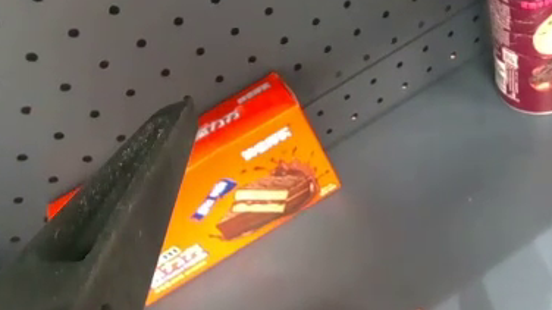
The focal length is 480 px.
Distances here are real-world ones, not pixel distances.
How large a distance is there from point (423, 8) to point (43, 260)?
32.6 cm

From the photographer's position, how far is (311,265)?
351mm

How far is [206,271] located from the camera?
383 mm

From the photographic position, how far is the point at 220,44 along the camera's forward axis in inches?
12.19

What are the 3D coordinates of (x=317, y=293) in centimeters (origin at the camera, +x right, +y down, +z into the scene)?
(3.0, 9.6, 33.7)

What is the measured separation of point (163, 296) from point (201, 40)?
199mm

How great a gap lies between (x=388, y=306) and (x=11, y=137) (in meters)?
0.25

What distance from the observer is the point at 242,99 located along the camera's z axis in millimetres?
329

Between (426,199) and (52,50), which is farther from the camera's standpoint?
(426,199)

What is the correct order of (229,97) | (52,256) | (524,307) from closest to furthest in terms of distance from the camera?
(52,256) → (524,307) → (229,97)

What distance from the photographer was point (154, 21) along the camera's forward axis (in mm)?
285

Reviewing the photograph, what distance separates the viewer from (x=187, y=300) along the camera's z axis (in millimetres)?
374

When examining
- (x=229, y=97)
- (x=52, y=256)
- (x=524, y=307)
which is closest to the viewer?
(x=52, y=256)

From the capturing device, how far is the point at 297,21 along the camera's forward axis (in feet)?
1.04

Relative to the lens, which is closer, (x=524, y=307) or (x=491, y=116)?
(x=524, y=307)

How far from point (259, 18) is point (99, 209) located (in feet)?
0.77

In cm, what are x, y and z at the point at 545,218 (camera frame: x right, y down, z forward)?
(18.1, 4.2, 30.2)

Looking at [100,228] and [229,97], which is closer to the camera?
[100,228]

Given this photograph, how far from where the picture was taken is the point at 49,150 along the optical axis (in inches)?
12.43

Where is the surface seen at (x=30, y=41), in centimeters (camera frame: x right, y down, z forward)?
(-12.6, -5.9, 27.0)

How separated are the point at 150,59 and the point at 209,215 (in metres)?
0.11

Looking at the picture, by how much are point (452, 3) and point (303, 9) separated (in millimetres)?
127

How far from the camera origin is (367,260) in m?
0.34
